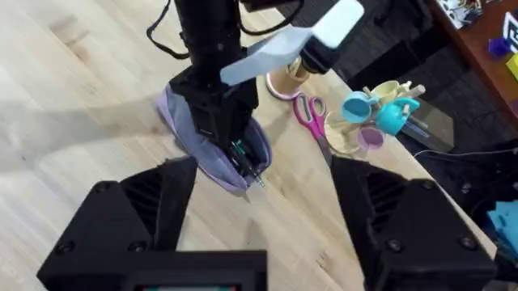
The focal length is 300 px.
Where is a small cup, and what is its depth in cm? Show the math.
Pixel: (357, 109)
Endpoints: (351, 122), (364, 93)
Apparent size = sqrt((364 - 351)^2 + (122 - 93)^2) = 32 px
Real size: about 6.1 cm
Depth = focal length * real size / apparent size = 300 * 6.1 / 32 = 57.2 cm
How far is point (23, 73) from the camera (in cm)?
45.3
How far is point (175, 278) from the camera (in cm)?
9.1
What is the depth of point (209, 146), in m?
0.448
